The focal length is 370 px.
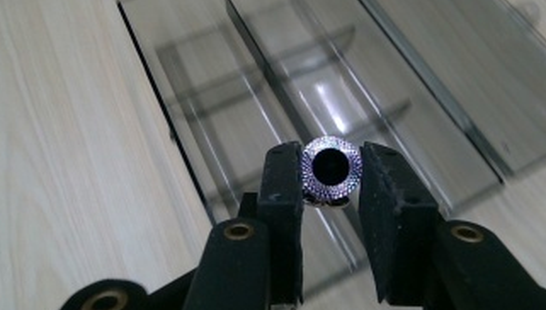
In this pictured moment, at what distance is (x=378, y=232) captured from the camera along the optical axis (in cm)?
8.1

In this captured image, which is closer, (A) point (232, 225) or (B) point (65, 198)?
(A) point (232, 225)

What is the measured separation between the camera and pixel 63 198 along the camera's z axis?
0.211m

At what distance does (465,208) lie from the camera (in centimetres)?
20.2

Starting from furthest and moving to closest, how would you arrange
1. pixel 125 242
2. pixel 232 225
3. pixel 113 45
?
pixel 113 45, pixel 125 242, pixel 232 225

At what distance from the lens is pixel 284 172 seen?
85mm

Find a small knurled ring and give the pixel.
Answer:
(329, 169)

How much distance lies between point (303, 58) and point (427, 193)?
0.604 feet

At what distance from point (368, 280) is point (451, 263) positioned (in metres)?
0.137

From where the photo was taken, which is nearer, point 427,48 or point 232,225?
point 232,225

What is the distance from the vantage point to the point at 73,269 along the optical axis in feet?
0.641

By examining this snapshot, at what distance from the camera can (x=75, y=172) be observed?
0.709ft

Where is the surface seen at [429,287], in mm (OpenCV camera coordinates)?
(31, 26, 71)

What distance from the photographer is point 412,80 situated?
0.233 meters

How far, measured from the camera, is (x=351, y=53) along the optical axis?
0.795ft

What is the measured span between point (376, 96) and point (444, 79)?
48mm

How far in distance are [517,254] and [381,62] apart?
138 mm

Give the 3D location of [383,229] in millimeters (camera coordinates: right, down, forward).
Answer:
(24, 16, 78)
